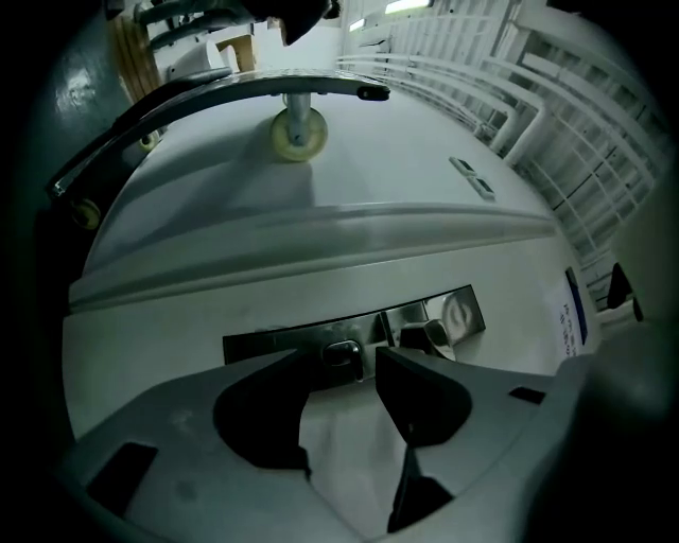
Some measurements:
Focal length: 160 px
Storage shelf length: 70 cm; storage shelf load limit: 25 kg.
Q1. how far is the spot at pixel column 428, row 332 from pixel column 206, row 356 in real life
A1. It comes to 0.235 m.

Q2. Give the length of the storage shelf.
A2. 70 cm

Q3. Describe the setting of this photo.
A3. It's an indoor space with a large white panel in front and white metal rails along a ribbed wall.

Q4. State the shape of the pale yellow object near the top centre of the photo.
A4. Round, like a disc

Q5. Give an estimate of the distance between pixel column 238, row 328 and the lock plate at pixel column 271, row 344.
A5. Around 0.048 m, point to point.

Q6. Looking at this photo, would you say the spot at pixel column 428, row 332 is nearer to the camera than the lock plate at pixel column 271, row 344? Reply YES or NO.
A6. YES

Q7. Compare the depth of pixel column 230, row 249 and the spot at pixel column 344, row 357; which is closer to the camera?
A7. The spot at pixel column 344, row 357 sits closer.

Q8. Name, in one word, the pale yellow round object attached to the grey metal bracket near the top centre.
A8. Wheel

